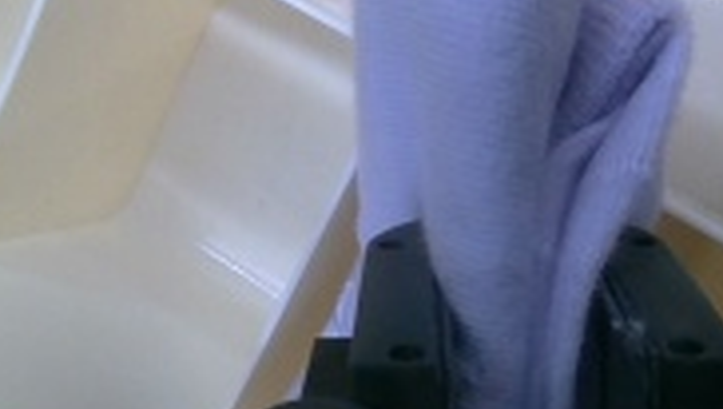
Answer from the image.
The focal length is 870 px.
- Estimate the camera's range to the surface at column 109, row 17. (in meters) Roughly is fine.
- 0.15 m
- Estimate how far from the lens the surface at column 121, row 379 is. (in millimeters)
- 136 mm
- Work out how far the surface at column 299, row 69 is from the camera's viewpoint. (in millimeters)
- 174 mm
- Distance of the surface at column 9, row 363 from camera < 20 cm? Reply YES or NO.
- YES
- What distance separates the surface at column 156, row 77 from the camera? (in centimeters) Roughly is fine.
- 17 cm
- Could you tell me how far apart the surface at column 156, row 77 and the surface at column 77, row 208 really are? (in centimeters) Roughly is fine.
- 3 cm
